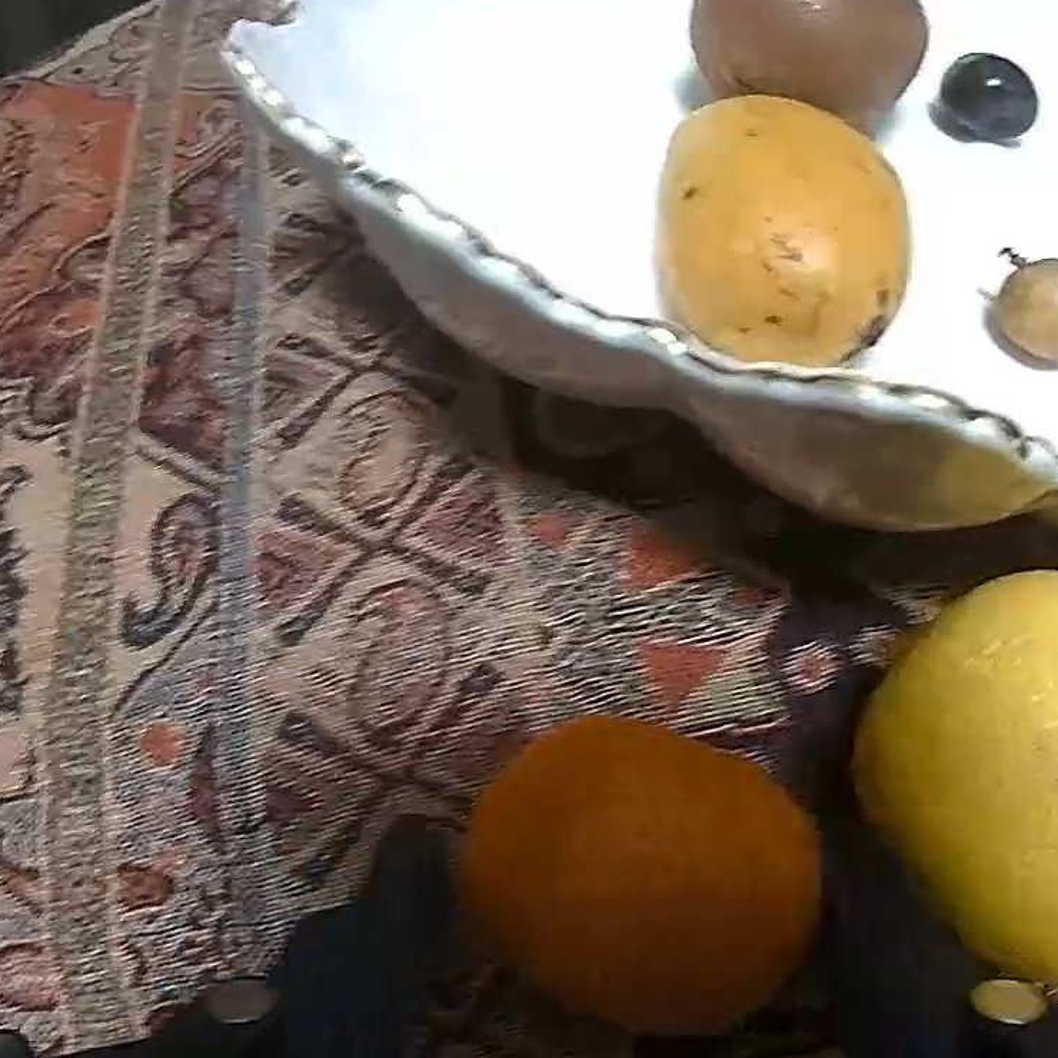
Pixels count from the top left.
Since the white scalloped bowl at (476,69) won't move, the lemon at (1048,752) must go to the left in the image to meet it.
Vertical direction in the photo, the white scalloped bowl at (476,69) to the lemon at (1048,752): down.
toward the white scalloped bowl at (476,69), the camera-relative depth direction for the orange at (635,868): farther
In this shot, the vertical image direction of the white scalloped bowl at (476,69) with respect to the orange at (635,868) is up.
